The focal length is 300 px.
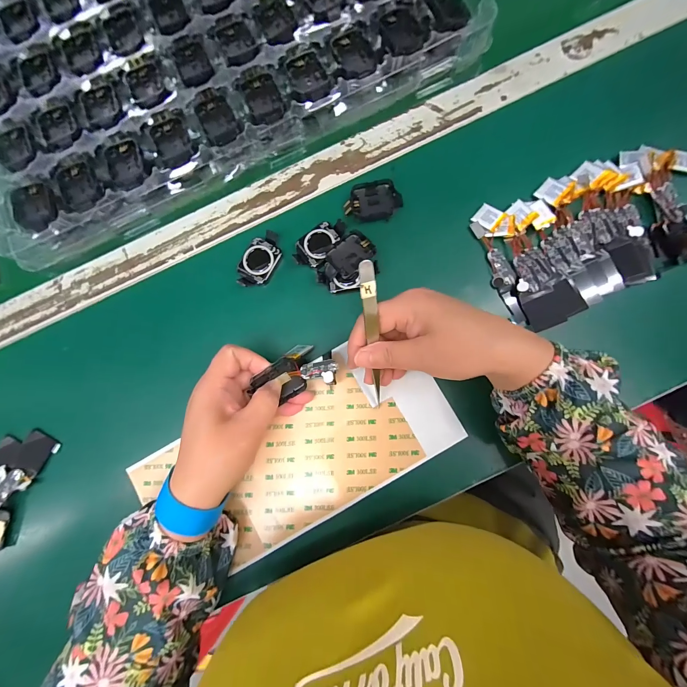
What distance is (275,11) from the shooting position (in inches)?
11.32

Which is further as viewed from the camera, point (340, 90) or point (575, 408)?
point (340, 90)

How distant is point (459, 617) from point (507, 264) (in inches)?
10.20

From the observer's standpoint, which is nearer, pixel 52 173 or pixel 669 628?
pixel 669 628

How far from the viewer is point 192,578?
0.205 metres

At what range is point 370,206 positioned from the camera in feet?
0.930

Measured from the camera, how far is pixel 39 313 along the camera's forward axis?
29.6cm

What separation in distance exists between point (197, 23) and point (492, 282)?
0.376 metres

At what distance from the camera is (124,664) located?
0.195 meters

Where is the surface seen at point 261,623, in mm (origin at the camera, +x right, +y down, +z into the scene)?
(-50, 170, 183)

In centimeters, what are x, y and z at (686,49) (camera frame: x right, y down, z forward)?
(33.7, -28.9, 29.7)

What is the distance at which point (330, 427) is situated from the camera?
270mm

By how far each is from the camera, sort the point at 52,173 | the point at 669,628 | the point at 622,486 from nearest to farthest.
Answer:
the point at 669,628, the point at 622,486, the point at 52,173

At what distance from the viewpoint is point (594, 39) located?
29.8 cm

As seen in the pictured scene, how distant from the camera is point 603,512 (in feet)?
0.671

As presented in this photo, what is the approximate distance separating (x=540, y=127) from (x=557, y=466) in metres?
0.313

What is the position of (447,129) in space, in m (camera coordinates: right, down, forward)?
(0.102, -0.209, 0.295)

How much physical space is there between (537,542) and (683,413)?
405 millimetres

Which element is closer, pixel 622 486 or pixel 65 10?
pixel 622 486

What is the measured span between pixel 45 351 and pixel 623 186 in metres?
0.560

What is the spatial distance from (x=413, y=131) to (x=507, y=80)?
105 millimetres

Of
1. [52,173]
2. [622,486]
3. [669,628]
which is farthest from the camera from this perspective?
[52,173]

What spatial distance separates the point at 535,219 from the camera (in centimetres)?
26.9
